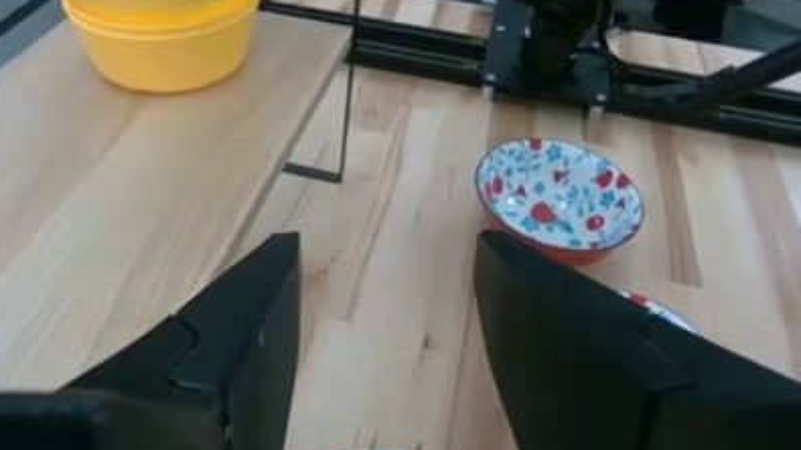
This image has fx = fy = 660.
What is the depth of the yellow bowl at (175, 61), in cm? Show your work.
Real size ≈ 9.1 cm
Edge pixels: (87, 50), (245, 45)
Size in the image = sqrt((245 - 87)^2 + (50 - 45)^2) = 158 px
Depth = focal length * real size / size in the image = 660 * 9.1 / 158 = 38.0 cm
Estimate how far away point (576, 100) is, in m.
0.65
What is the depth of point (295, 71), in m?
0.42
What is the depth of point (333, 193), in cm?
55.1
